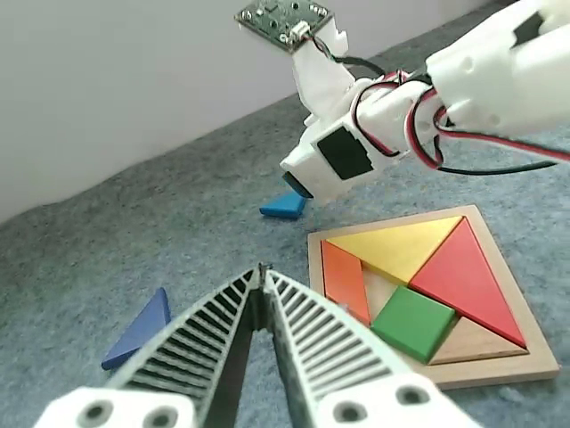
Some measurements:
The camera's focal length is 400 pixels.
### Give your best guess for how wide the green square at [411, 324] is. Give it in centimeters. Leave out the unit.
3.7

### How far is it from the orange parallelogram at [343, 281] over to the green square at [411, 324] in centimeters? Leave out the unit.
5.1

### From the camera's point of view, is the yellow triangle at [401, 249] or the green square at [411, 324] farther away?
yellow triangle

